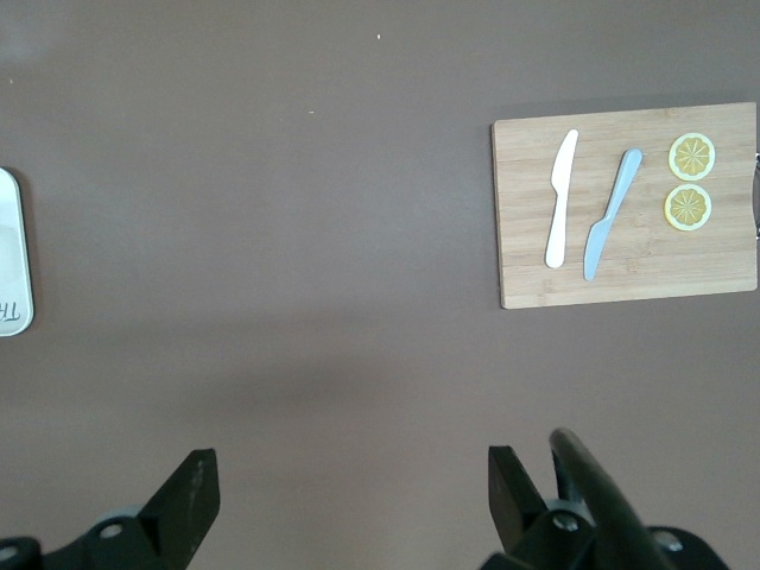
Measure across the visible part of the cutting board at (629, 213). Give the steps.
Physical size: about 23.7 cm
Opposite edges: (622, 112), (635, 298)
Size in the image = sqrt((635 - 622)^2 + (298 - 112)^2) = 186 px
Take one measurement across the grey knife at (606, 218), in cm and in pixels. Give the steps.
Physical size: about 16.8 cm
Opposite edges: (584, 272), (635, 148)
Size in the image = sqrt((635 - 584)^2 + (272 - 148)^2) = 134 px
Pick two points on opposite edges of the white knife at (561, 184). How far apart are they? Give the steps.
Physical size: about 16.9 cm
Opposite edges: (552, 267), (567, 134)
Size in the image = sqrt((567 - 552)^2 + (267 - 134)^2) = 134 px
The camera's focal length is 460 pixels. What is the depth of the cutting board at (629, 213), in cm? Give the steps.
Distance = focal length * physical size / size in the image = 460 * 23.7 / 186 = 58.6 cm
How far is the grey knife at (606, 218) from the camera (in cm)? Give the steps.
Distance = focal length * physical size / size in the image = 460 * 16.8 / 134 = 57.7 cm
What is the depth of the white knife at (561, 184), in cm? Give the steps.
Distance = focal length * physical size / size in the image = 460 * 16.9 / 134 = 58.0 cm
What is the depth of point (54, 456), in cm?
61.8
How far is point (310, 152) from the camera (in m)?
0.587
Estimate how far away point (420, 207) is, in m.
0.593
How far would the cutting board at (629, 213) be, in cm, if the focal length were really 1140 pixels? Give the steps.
Distance = focal length * physical size / size in the image = 1140 * 23.7 / 186 = 145.3 cm
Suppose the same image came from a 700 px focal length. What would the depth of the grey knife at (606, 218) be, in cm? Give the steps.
Distance = focal length * physical size / size in the image = 700 * 16.8 / 134 = 87.8 cm
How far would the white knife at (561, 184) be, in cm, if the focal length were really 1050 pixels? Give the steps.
Distance = focal length * physical size / size in the image = 1050 * 16.9 / 134 = 132.4 cm
